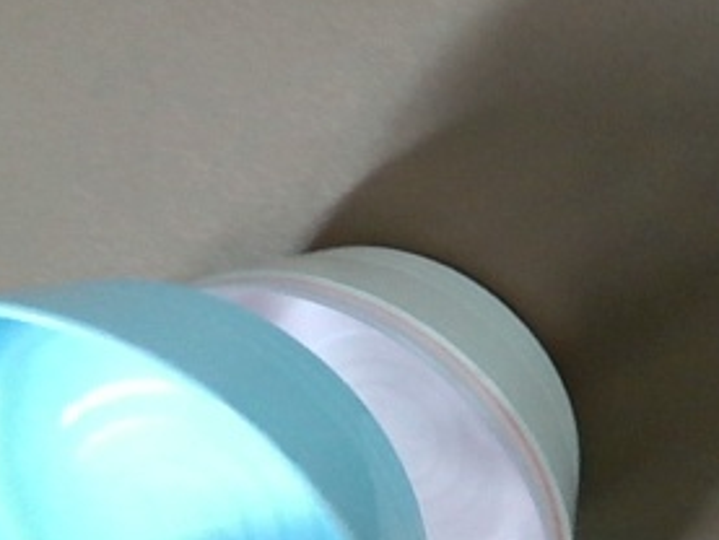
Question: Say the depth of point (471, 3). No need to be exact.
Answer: 23cm

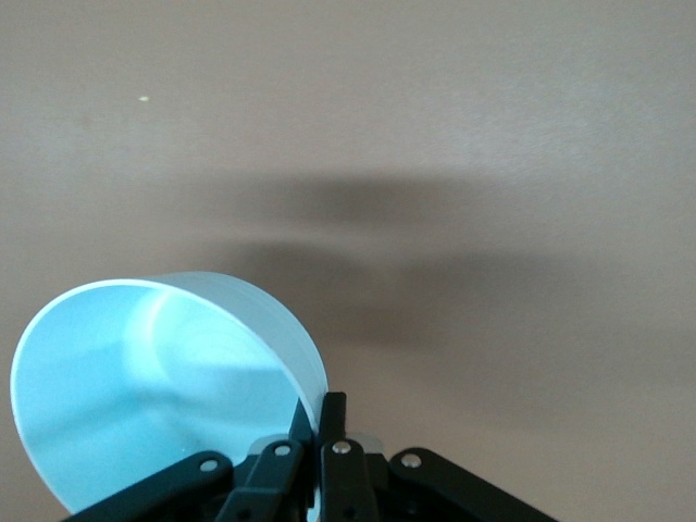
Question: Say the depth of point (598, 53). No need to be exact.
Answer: 23cm

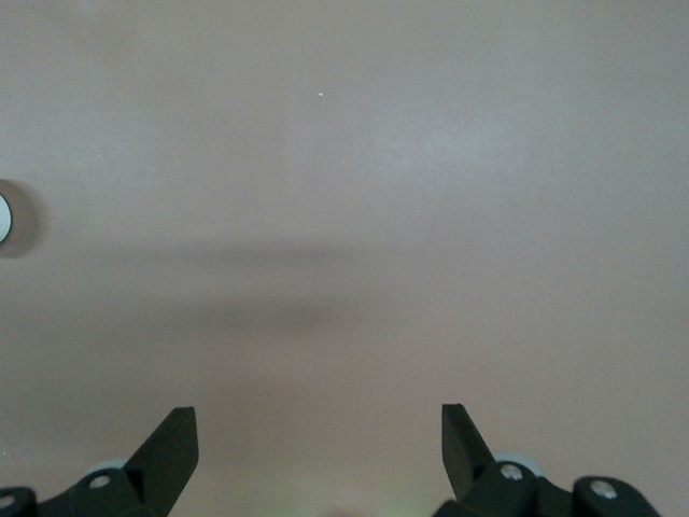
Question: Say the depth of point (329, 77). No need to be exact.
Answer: 58cm

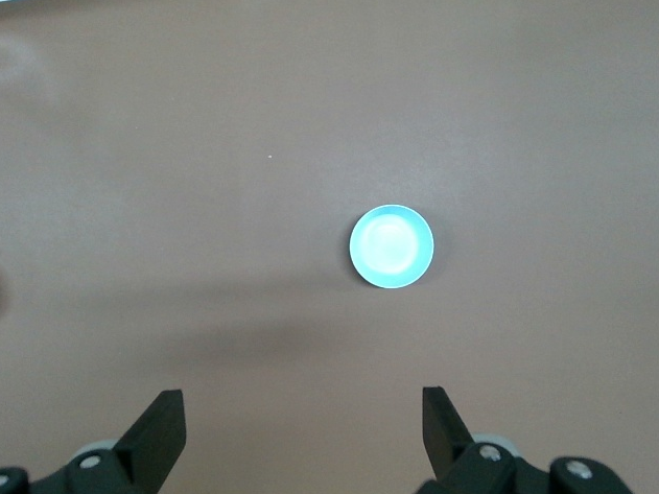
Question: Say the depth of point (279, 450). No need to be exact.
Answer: 65cm

